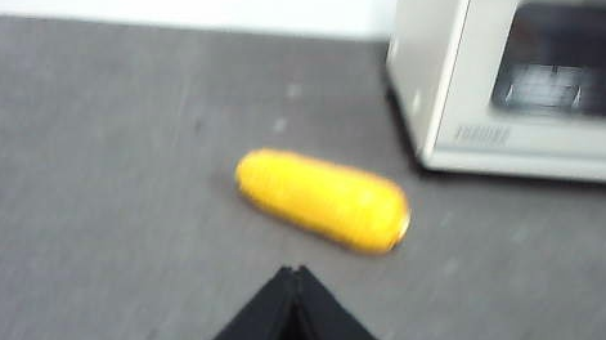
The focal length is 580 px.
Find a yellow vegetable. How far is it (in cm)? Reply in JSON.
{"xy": [323, 200], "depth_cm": 39.2}
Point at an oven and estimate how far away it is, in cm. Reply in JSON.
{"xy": [552, 50], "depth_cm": 40.8}
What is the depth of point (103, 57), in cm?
64.8
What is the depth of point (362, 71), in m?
0.677
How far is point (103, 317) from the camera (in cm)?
33.0
